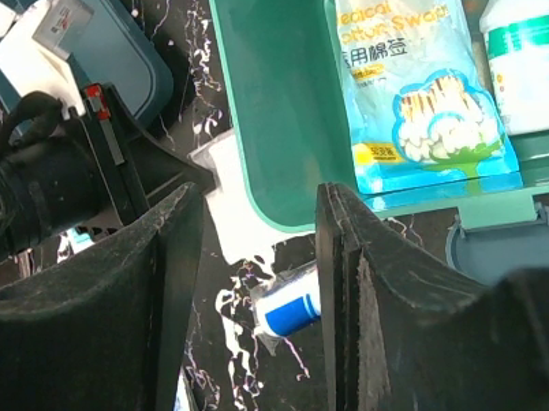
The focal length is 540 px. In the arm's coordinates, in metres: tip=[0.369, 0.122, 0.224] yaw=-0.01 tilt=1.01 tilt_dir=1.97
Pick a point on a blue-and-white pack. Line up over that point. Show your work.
Blue-and-white pack: at (421, 112)
Going straight down, the gripper lands at: (431, 165)
Offset right in the image ≈ -0.003 m
Offset up in the image ≈ 0.029 m
Image right, in the arm's axes = (cos(yaw), sin(yaw)) = (cos(-0.01), sin(-0.01)) = (1.000, -0.010)
Image up, in the arm's axes = (-sin(yaw), cos(yaw)) = (0.010, 1.000)
Move = offset right × image right + offset up × image up = -0.003 × (1.000, -0.010) + 0.029 × (0.010, 1.000) = (-0.003, 0.029) m
Target = tip + move = (0.369, 0.122) + (-0.003, 0.029) = (0.366, 0.151) m
Distance to move = √((-0.003)² + 0.029²) = 0.029 m
Already lined up (within 0.02 m)? 0.029 ≥ 0.02, so no
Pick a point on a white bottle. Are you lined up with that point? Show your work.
White bottle: at (527, 23)
Going straight down, the gripper lands at: (431, 165)
Offset right in the image ≈ 0.051 m
Offset up in the image ≈ 0.071 m
Image right, in the arm's axes = (cos(yaw), sin(yaw)) = (cos(-0.01), sin(-0.01)) = (1.000, -0.010)
Image up, in the arm's axes = (-sin(yaw), cos(yaw)) = (0.010, 1.000)
Move = offset right × image right + offset up × image up = 0.051 × (1.000, -0.010) + 0.071 × (0.010, 1.000) = (0.052, 0.070) m
Target = tip + move = (0.369, 0.122) + (0.052, 0.070) = (0.421, 0.192) m
Distance to move = √(0.052² + 0.070²) = 0.087 m
Lined up (within 0.02 m)? 0.087 ≥ 0.02, so no
